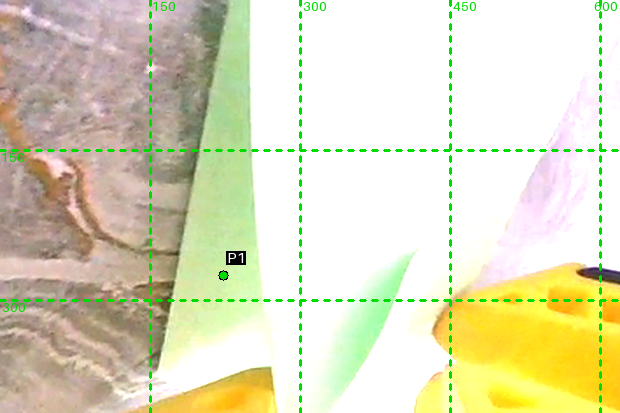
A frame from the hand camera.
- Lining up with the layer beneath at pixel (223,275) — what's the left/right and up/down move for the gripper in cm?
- left by 1.9 centimeters and up by 1.6 centimeters
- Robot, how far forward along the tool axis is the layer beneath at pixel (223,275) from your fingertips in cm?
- 0.7 centimeters
